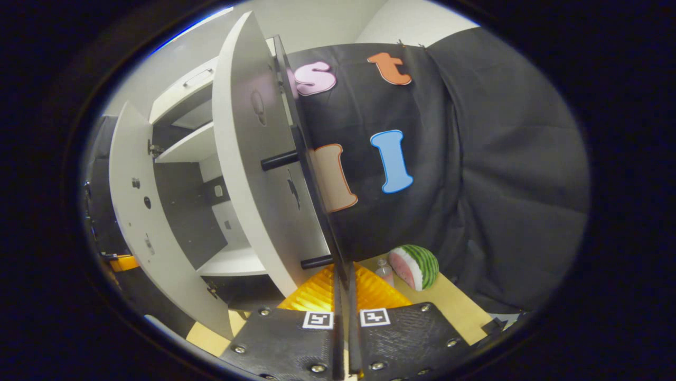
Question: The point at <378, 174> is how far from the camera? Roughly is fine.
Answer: 23 inches

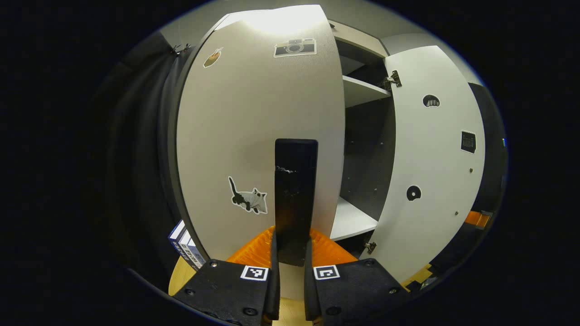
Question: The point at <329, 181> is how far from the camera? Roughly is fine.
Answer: 5 inches

